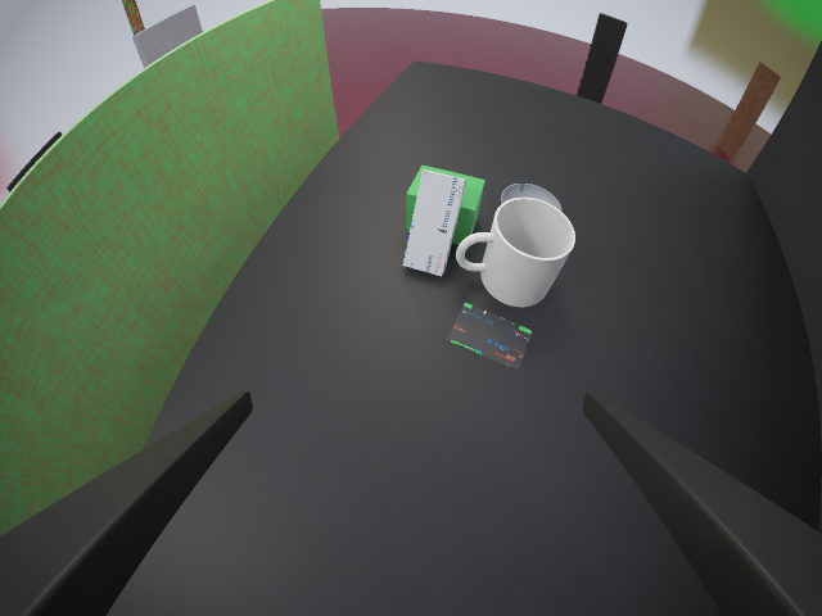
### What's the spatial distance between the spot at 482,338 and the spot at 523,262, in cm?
10 cm

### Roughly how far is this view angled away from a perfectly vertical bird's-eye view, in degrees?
30 deg

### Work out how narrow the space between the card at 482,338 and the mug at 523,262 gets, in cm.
2 cm

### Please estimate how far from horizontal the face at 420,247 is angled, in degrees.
54 deg

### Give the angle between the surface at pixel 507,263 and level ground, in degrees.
90 deg

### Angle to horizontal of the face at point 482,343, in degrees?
0 deg

